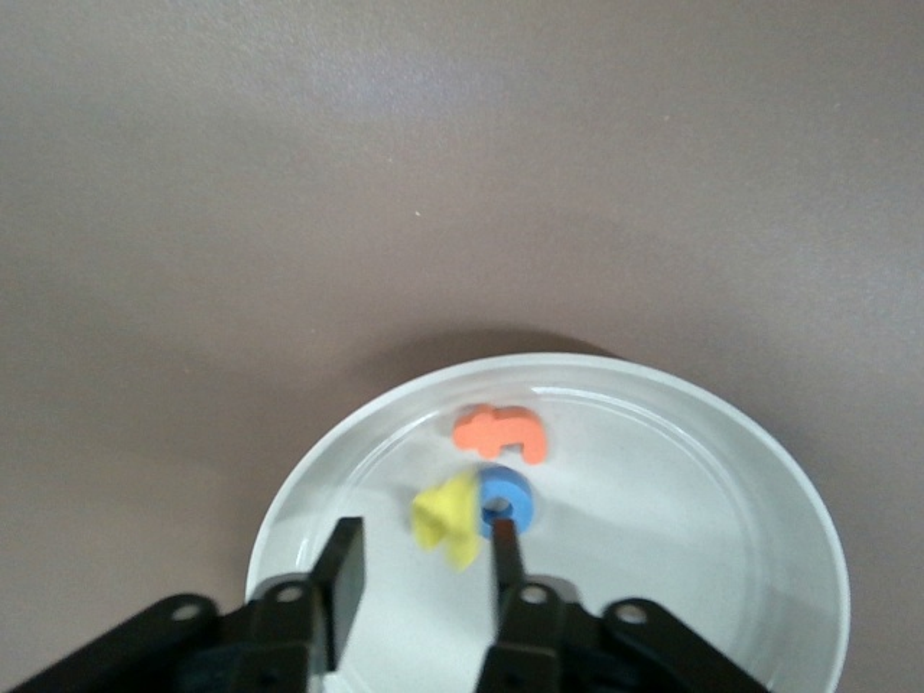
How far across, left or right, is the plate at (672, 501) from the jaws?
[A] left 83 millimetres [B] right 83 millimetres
[B]
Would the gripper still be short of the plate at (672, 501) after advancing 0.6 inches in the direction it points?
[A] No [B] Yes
[B]
